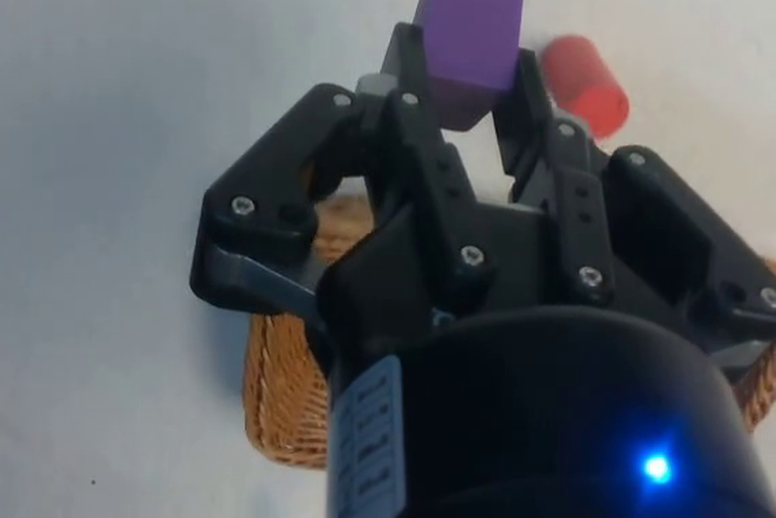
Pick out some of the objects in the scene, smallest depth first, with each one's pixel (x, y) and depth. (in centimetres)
- red cylinder: [579, 81], 38.7 cm
- brown wicker basket: [285, 404], 51.4 cm

